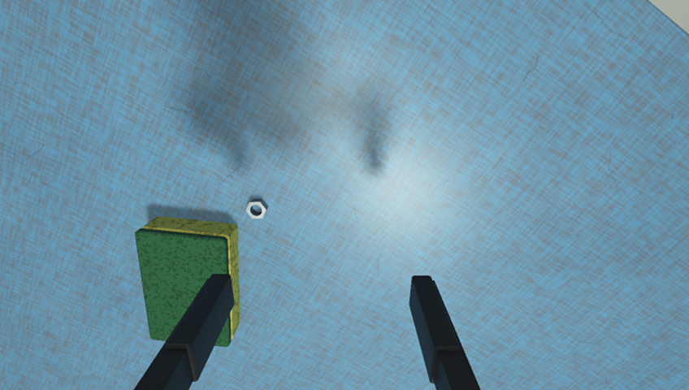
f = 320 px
Q: Report the point-to-point distance between the sponge at (184, 269) and the spot at (87, 141).
a: 111 mm b: 49 mm c: 33 mm d: 74 mm
A: a
Q: Kindly provide the distance between the spot at (648, 284) and the nut at (254, 213).
a: 159 mm b: 306 mm
A: b
Q: Tell me how far into the scene the spot at (591, 62) sits, measured from the camera.
a: 134 mm b: 195 mm
A: b
Q: Let me know the depth of the nut at (254, 213).
a: 420 mm b: 755 mm c: 233 mm d: 130 mm
A: c
Q: I'm wondering how far the spot at (290, 285) is from the spot at (591, 62).
a: 561 mm b: 255 mm c: 1232 mm d: 2707 mm
A: b
Q: Please tell me the depth of the sponge at (184, 269) as seen from the camera.
a: 395 mm b: 127 mm c: 224 mm d: 697 mm
A: c
Q: How much further from the camera does the spot at (290, 285) appear to be than the spot at (612, 62)?
a: 106 mm b: 39 mm c: 64 mm
A: c
Q: Is the spot at (648, 284) less than 200 mm out from the lens?
a: No b: Yes
A: a
